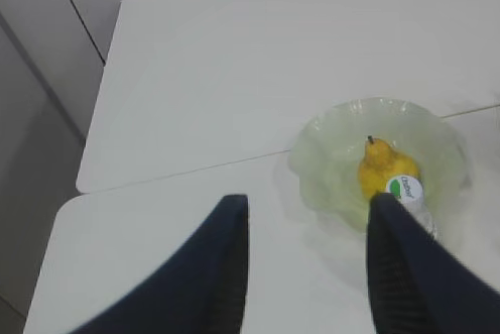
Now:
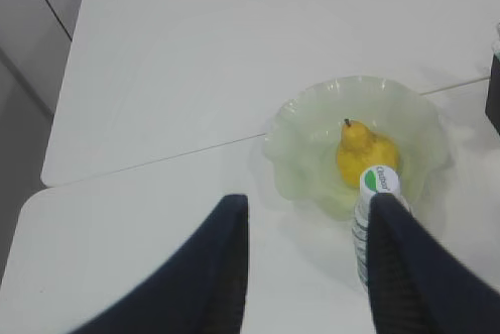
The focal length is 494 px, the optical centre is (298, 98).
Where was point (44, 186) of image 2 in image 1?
[79, 192]
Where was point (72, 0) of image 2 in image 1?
[105, 22]
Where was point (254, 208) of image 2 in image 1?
[278, 218]
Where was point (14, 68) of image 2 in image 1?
[46, 84]
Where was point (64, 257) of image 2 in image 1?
[97, 260]
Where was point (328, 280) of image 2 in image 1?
[349, 289]
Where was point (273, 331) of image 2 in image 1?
out of view
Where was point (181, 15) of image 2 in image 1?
[211, 38]
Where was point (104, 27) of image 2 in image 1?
[137, 47]
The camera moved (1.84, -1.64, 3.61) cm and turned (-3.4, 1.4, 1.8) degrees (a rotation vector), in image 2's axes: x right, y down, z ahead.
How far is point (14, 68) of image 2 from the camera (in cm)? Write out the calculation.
Match in image 1: (46, 84)
Lens distortion: small
Corrected for the turn = (46, 84) rotated by (3.4, -1.4, -1.8) degrees = (29, 62)
Disparity in x = 29 − 14 = 15 px
Pixels from centre = 29 − 298 = -269 px
Depth = (focal length × move right − pixels from centre × move ahead) / disparity = (494 × 1.84 − (-269) × 3.61) / 15 = (908.96 − (-971.09)) / 15 = 1880.05 / 15 = 125.3 cm
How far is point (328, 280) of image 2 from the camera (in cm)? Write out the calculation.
Match in image 1: (349, 289)
Lens distortion: small
Corrected for the turn = (349, 289) rotated by (3.4, -1.4, -1.8) degrees = (341, 254)
Disparity in y = 254 − 280 = -26 px
Pixels from centre = 254 − 98 = 156 px
Depth = (focal length × move down − pixels from centre × move ahead) / disparity = (494 × (-1.64) − 156 × 3.61) / (-26) = (-810.16 − 563.16) / (-26) = -1373.32 / (-26) = 52.8 cm
